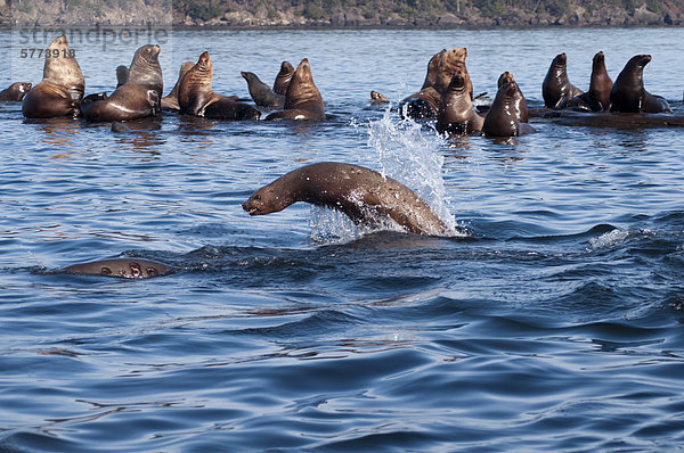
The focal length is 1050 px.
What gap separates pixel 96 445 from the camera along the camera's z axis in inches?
171

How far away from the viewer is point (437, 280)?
23.4ft

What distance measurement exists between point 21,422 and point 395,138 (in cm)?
1076

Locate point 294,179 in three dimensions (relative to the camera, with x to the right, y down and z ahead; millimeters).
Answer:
(-357, -357, 7918)

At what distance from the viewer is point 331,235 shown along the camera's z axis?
29.0 feet

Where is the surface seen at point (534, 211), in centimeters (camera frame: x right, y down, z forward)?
(195, -16, 1062)

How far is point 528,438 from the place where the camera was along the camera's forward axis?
4348 mm

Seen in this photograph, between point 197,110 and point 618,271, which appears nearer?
point 618,271

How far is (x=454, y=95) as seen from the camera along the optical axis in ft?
55.6

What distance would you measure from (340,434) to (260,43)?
6874cm

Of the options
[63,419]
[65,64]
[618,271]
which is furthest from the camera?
[65,64]

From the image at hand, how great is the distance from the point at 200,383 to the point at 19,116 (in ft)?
53.0

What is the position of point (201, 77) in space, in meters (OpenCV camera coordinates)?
(-2.66, -2.81, 19.80)

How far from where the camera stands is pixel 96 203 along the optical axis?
11227mm

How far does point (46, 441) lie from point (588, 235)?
5697 millimetres

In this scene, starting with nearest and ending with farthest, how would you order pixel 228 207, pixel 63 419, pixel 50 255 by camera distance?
1. pixel 63 419
2. pixel 50 255
3. pixel 228 207

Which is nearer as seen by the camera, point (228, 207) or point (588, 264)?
point (588, 264)

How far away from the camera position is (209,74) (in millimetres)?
19906

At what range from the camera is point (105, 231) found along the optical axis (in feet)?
31.3

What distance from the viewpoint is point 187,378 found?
17.3 feet

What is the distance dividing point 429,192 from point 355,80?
23496 millimetres

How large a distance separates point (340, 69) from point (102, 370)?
34.8 meters

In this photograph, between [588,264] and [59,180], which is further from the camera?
[59,180]
